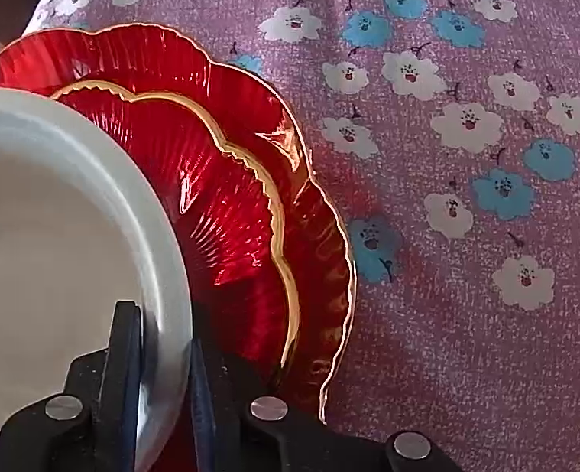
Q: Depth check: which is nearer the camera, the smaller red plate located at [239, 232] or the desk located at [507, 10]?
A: the smaller red plate
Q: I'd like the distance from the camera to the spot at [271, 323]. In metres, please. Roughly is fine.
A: 0.12 metres
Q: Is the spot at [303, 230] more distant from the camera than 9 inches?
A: nope
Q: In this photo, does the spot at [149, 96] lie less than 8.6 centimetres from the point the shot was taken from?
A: nope
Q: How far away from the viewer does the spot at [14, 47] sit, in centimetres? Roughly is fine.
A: 15 centimetres
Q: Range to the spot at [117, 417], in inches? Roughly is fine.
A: 3 inches
